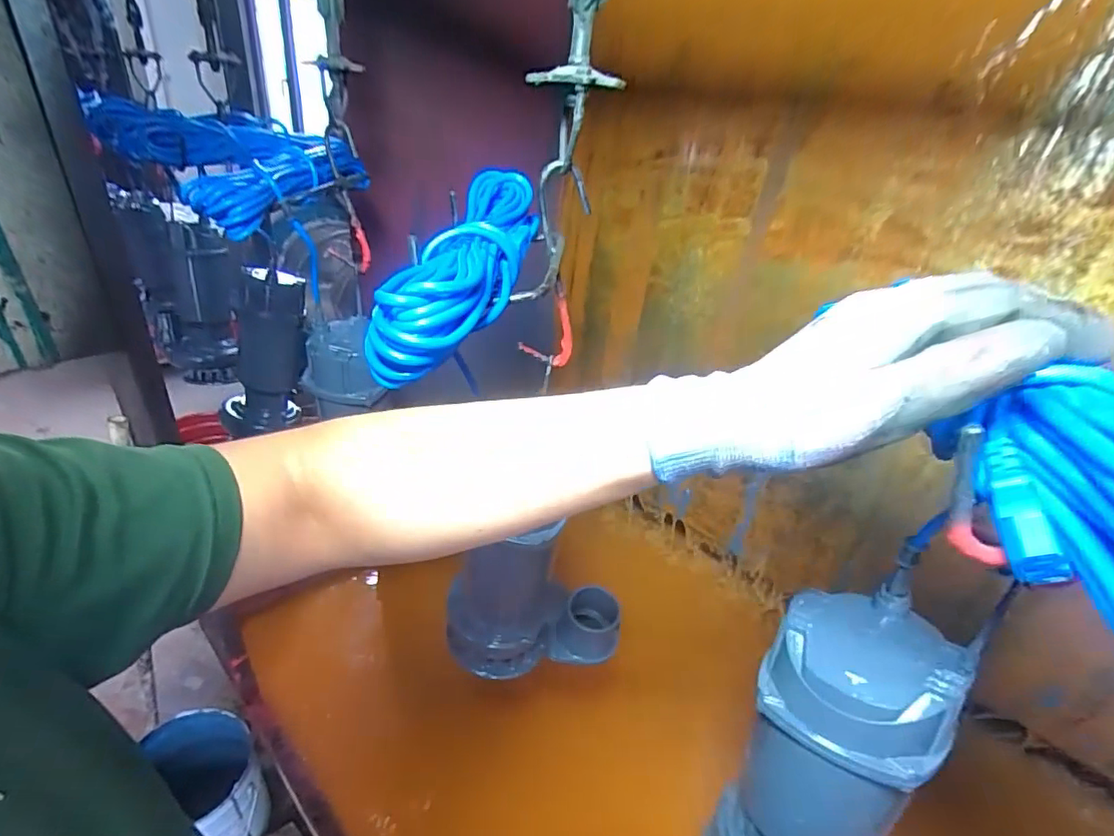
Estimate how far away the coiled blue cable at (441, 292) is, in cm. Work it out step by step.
Endpoints: (532, 187), (371, 374)
True span ≈ 21.9 cm
Apparent span = √((532 − 371)² + (374 − 187)²) = 247 px
Focal length ≈ 550 px
Distance from the camera = focal length × true span ÷ apparent span = 550 × 21.9 ÷ 247 = 48.8 cm
